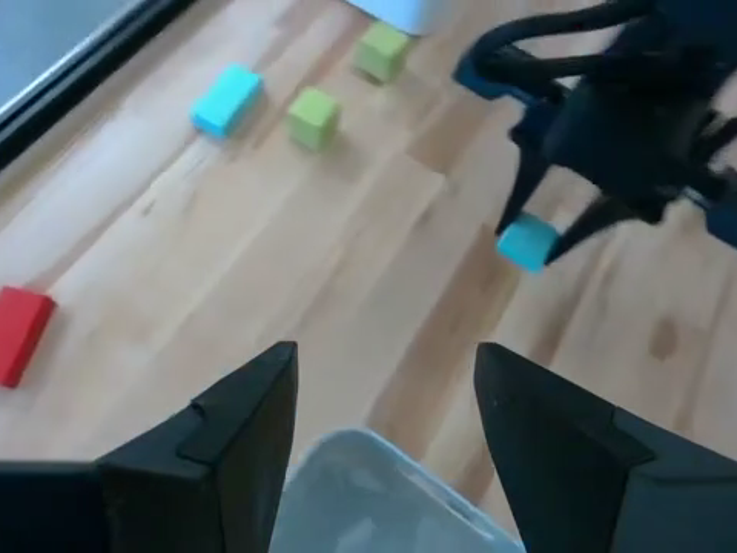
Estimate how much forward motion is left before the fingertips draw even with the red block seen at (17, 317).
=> It's 7.1 in.
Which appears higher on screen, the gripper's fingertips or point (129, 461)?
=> The gripper's fingertips are higher in the image.
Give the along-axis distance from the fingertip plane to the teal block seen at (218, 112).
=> Around 11.7 in to go.
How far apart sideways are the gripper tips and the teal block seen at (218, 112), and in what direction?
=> 4.3 in to the left or so.
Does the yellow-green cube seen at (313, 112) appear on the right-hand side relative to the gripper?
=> nope
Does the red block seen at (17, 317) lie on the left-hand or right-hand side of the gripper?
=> Easy: left.
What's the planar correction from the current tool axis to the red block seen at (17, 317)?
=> The sideways and vertical offset from the gripper's axis to the red block seen at (17, 317) is 8.5 in to the left and 2.7 in down.
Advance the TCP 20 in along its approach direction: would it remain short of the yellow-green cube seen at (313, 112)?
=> nope
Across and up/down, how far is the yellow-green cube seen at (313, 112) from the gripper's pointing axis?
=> It's 1.5 in to the left and 1.9 in up in the gripper's frame.
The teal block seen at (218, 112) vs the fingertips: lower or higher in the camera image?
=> In the camera image, the teal block seen at (218, 112) appears higher than the fingertips.
